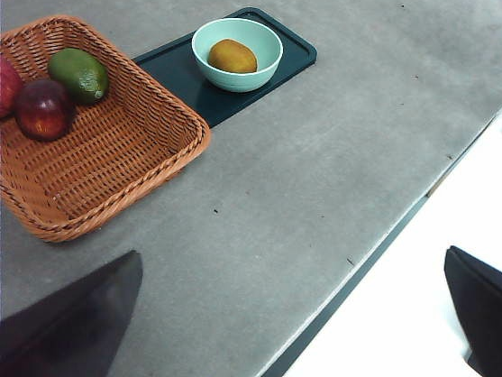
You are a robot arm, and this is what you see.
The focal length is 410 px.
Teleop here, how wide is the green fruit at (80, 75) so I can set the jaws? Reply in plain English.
Measured across, the green fruit at (80, 75) comes to 0.048 m.
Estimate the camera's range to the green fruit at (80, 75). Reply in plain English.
The depth of the green fruit at (80, 75) is 0.473 m.
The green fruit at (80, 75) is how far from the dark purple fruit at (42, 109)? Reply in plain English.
Between the dark purple fruit at (42, 109) and the green fruit at (80, 75), the distance is 0.062 m.
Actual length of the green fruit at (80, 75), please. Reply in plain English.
The estimated length of the green fruit at (80, 75) is 0.073 m.
